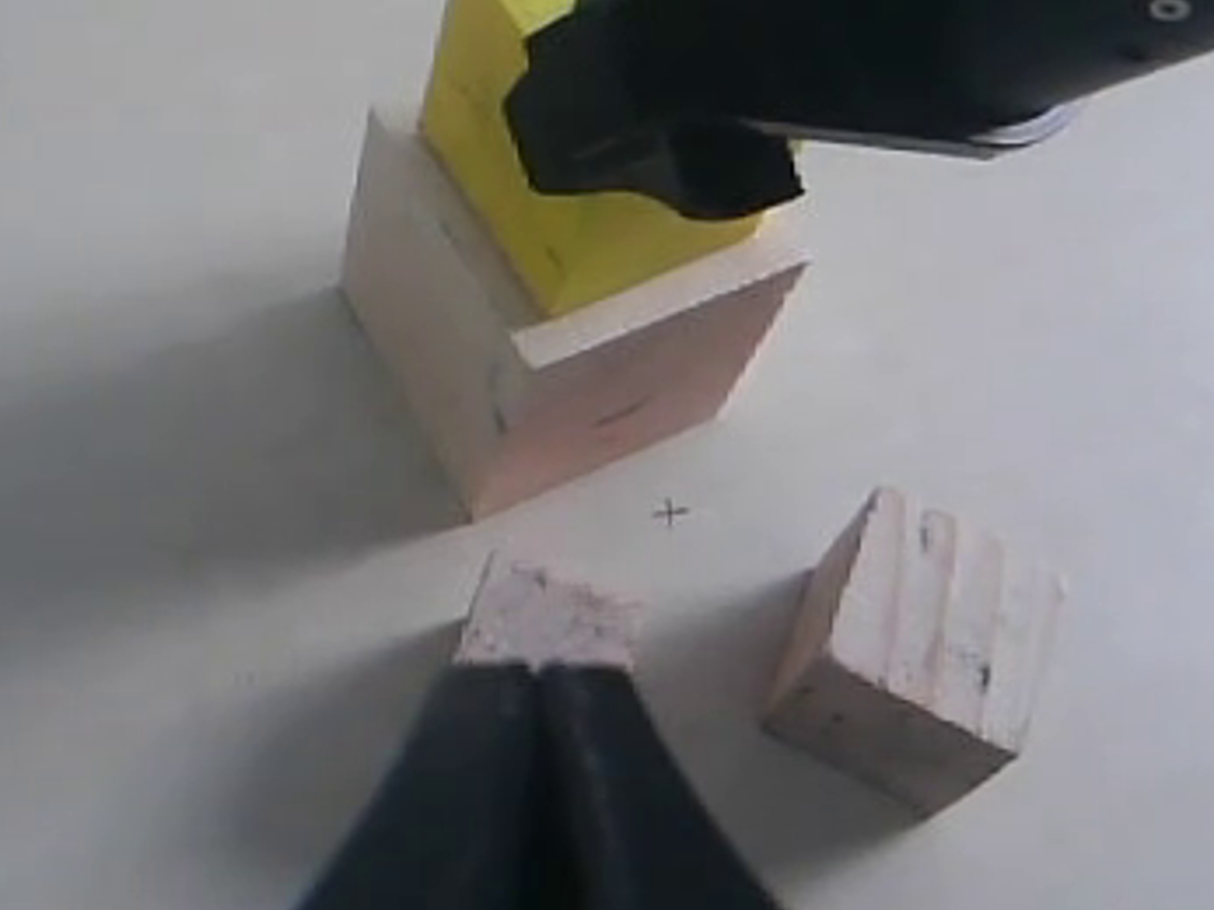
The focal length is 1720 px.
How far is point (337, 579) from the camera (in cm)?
42.9
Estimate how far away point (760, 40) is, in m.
0.293
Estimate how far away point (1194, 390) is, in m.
0.510
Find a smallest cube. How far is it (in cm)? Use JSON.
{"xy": [914, 666], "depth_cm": 39.0}
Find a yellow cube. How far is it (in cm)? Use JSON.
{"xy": [575, 253], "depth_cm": 36.3}
